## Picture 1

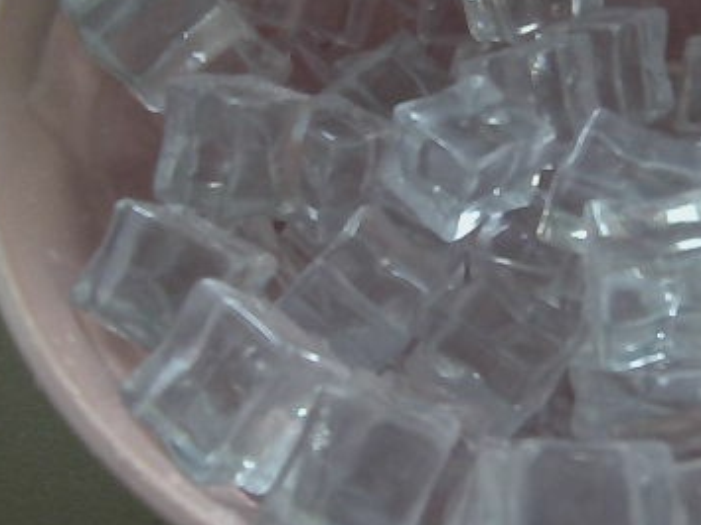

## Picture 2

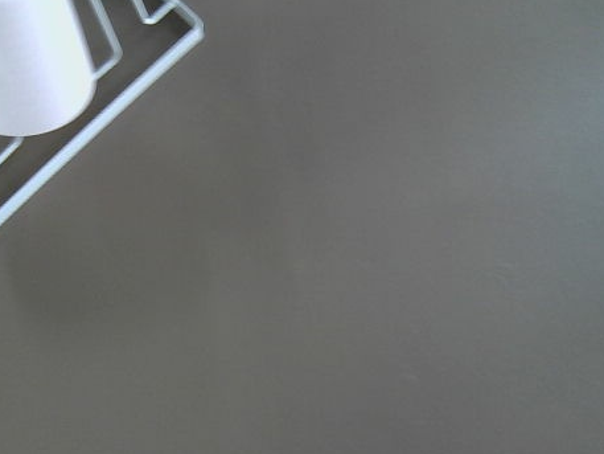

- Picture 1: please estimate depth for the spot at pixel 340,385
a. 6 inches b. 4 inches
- a
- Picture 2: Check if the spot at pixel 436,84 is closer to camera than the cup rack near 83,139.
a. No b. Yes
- a
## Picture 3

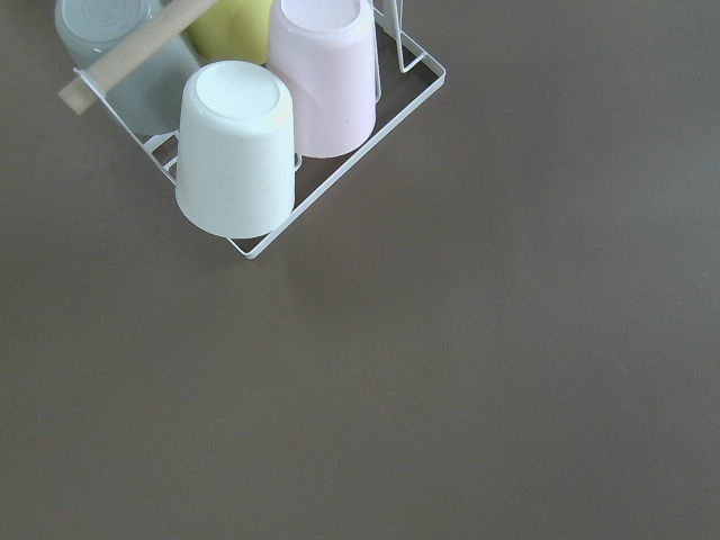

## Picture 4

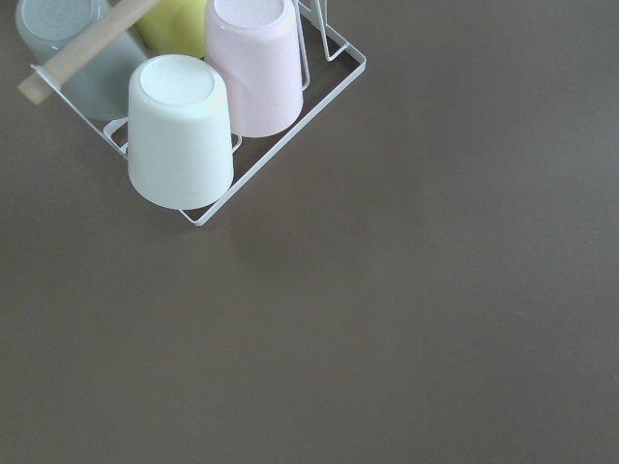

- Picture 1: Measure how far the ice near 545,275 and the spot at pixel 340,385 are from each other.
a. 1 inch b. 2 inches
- b
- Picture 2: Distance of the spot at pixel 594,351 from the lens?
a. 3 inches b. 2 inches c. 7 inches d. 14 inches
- d
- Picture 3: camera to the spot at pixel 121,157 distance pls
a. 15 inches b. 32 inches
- a
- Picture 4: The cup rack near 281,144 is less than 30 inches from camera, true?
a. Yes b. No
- a
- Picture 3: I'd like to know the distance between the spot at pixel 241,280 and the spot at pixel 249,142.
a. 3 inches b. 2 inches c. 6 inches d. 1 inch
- c
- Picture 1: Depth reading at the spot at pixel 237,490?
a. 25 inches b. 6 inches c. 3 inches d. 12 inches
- b
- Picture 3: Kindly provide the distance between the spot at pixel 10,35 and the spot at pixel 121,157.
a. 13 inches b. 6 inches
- b
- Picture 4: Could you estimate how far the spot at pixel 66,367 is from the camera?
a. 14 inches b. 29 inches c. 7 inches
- a
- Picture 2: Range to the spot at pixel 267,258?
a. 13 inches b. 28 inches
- a
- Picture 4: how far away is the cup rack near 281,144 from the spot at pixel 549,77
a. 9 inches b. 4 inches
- a
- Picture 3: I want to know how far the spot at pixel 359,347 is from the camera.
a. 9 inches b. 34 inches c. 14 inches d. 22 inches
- c
